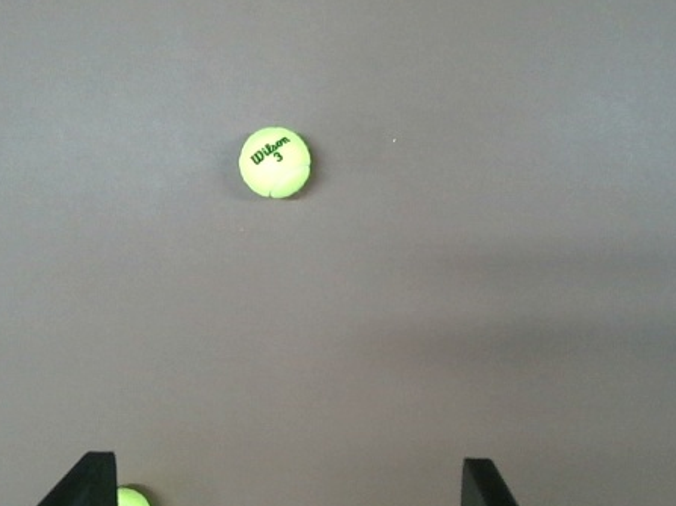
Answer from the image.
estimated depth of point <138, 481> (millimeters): 649
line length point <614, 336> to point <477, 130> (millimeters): 267
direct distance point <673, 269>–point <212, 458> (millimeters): 541
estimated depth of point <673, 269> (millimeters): 625
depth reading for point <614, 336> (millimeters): 632
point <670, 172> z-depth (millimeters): 615
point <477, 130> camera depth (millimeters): 609
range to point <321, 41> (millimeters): 600
